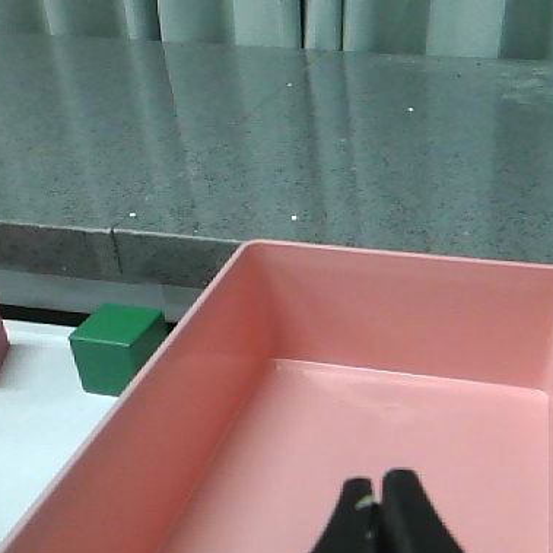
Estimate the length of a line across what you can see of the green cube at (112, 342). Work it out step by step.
Real size ~ 6.7 cm
Edge pixels: (82, 380), (141, 307)
Size in the image = sqrt((141 - 82)**2 + (380 - 307)**2) = 94 px
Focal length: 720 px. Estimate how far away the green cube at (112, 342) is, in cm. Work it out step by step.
Depth = focal length * real size / size in the image = 720 * 6.7 / 94 = 51.3 cm
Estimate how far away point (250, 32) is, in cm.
106.0
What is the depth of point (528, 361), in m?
0.53
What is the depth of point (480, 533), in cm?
42.3
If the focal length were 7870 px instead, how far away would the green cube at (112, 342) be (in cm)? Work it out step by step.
Depth = focal length * real size / size in the image = 7870 * 6.7 / 94 = 560.9 cm
